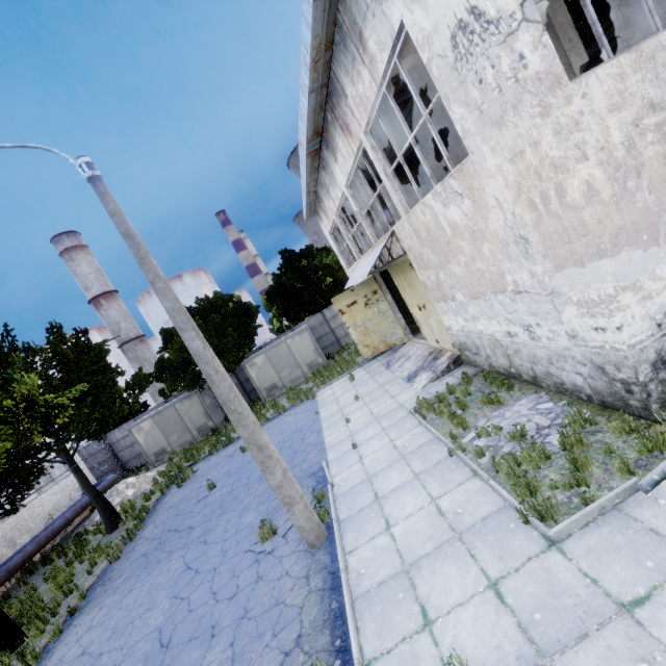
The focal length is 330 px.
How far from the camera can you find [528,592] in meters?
4.16

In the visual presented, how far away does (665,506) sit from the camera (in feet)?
13.9

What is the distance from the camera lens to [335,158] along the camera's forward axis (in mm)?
12852

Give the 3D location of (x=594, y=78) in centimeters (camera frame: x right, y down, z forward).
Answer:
(386, -375, 491)

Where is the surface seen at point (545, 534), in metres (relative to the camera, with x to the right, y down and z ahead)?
(2.94, 2.78, 4.61)

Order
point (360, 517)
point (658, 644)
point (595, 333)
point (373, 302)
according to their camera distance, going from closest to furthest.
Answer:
point (658, 644) < point (595, 333) < point (360, 517) < point (373, 302)

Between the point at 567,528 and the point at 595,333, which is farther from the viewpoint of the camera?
the point at 595,333

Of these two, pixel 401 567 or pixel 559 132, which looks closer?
pixel 559 132

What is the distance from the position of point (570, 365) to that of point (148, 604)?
11.3 metres

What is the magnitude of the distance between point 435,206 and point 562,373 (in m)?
4.68

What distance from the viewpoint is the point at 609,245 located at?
5.09 meters

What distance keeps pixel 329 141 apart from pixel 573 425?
1184 cm

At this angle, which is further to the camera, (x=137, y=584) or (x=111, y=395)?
(x=111, y=395)

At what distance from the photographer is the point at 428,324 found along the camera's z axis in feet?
43.0

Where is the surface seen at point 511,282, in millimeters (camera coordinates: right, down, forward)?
(3720, -1052, 6941)

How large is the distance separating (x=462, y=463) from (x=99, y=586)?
40.0 feet

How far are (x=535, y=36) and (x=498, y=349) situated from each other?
6449mm

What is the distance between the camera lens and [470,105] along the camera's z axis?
5.46 meters

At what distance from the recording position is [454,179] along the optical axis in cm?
688

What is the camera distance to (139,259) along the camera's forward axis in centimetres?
639

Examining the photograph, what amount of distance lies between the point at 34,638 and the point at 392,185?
54.9 feet

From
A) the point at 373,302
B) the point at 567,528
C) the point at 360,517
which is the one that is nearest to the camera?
the point at 567,528

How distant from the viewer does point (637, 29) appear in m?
23.1
